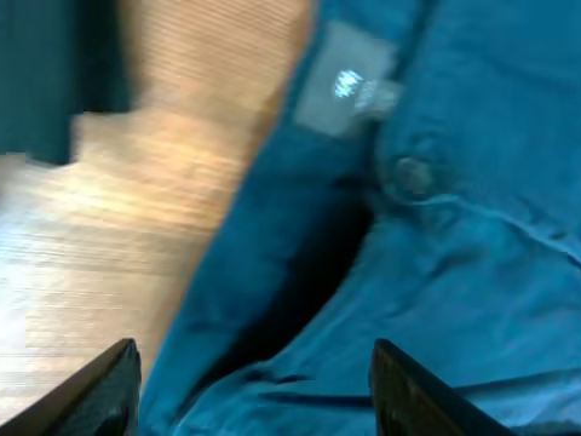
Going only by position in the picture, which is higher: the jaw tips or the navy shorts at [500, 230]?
the navy shorts at [500, 230]

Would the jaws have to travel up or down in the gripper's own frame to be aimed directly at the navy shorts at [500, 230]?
down

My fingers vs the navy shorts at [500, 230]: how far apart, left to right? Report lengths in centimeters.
right by 13.2

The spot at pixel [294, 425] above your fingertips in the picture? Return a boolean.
false

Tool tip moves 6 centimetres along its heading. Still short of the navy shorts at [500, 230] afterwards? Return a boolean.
true

